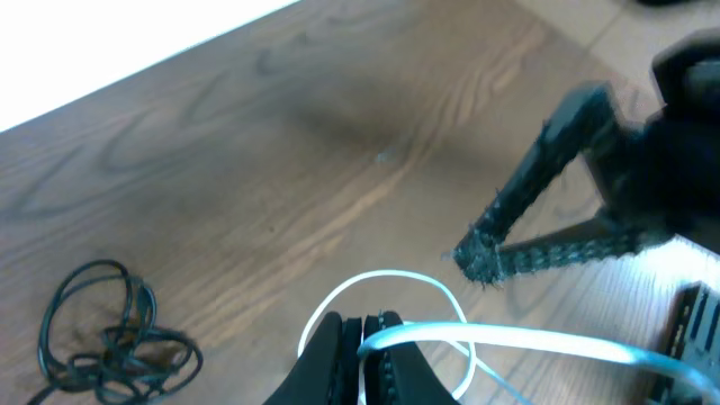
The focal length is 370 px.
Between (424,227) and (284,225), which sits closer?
(284,225)

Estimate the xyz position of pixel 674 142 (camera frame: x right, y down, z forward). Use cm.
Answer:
(10.8, -2.1, 12.5)

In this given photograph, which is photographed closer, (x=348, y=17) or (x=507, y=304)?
(x=507, y=304)

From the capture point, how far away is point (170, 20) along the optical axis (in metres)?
0.469

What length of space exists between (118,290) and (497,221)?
0.373m

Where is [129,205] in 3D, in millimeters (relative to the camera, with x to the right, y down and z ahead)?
(-255, 3, 397)

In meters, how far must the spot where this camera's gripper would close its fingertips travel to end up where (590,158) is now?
0.106

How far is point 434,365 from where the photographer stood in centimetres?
38.9

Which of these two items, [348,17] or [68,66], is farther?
[348,17]

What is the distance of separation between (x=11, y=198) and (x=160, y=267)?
0.557 ft

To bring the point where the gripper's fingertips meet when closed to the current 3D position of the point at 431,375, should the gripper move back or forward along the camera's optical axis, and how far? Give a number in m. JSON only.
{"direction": "back", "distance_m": 0.032}

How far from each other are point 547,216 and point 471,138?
0.155 m

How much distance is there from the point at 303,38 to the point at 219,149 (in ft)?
0.792

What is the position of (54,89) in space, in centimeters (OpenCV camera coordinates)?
(-35.6, -13.1, 41.7)

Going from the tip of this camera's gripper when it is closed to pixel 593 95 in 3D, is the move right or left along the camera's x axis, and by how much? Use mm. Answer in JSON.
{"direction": "right", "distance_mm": 82}

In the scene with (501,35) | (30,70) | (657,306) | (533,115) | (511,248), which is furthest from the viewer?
(501,35)

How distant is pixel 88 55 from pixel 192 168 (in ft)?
0.577

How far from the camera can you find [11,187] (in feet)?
1.245

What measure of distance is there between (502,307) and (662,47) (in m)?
0.590

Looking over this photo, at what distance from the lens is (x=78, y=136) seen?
42.0 centimetres

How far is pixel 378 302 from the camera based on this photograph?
1.336 ft

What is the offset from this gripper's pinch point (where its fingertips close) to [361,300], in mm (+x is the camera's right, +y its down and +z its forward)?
(0, 74, 308)

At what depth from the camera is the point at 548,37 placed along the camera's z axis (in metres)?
0.723

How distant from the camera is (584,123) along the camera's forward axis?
0.130 metres

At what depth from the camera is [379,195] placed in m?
0.471

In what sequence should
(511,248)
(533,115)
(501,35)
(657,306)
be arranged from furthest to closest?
(501,35)
(533,115)
(657,306)
(511,248)

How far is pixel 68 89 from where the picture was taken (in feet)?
1.405
